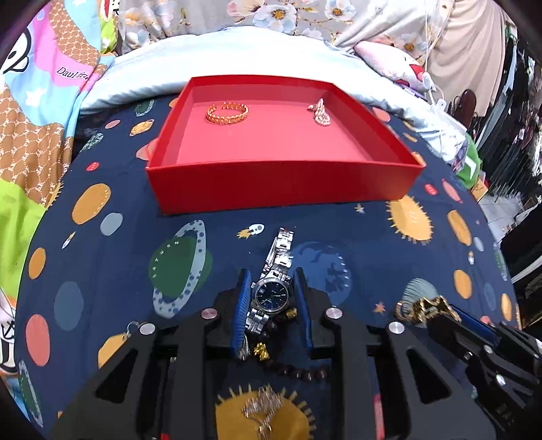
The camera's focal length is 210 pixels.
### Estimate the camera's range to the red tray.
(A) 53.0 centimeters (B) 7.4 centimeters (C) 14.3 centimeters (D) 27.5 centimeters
C

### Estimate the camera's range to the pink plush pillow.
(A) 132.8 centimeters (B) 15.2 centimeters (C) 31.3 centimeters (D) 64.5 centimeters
D

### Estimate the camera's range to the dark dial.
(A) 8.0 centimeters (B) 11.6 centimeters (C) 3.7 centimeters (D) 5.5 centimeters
B

